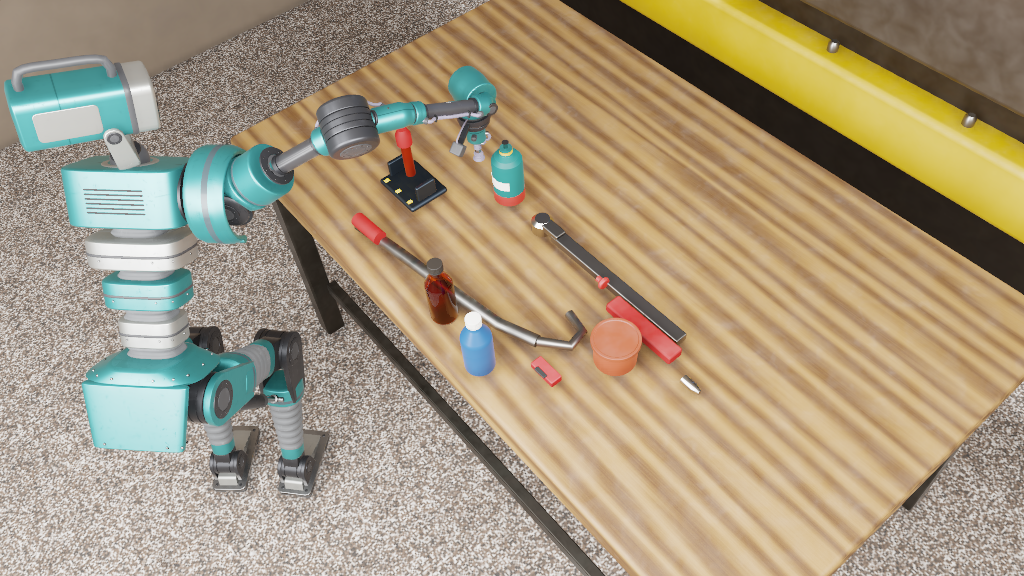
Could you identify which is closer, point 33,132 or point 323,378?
point 33,132

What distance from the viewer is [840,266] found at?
175.1cm

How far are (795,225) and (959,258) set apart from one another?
12.67 inches

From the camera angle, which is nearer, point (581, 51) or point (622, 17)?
point (581, 51)

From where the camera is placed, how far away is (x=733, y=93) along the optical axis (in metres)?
2.546

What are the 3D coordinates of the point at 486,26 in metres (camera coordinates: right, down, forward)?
(-0.068, -0.695, 2.311)

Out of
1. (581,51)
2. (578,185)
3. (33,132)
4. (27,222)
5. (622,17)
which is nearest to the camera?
(33,132)

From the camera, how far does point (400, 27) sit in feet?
11.929

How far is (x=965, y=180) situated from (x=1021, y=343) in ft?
1.666

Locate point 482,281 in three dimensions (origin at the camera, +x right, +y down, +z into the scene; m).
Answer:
(-0.060, -0.013, 1.781)

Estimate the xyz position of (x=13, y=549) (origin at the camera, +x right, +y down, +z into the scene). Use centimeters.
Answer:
(-132.6, 69.6, 231.4)

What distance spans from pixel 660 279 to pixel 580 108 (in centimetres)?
54.7

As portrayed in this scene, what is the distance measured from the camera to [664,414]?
156.8cm

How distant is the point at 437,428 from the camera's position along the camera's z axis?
8.078 ft

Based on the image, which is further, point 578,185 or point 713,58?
point 713,58

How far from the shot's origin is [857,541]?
1409 mm

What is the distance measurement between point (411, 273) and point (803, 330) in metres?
0.787

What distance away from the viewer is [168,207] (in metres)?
1.600

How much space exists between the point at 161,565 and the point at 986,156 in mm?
2208

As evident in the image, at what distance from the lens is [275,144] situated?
207.4 cm

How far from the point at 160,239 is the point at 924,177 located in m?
1.705

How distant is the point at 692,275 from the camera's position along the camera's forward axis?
175.9 cm

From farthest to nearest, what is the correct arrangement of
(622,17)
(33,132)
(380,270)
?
(622,17) → (380,270) → (33,132)
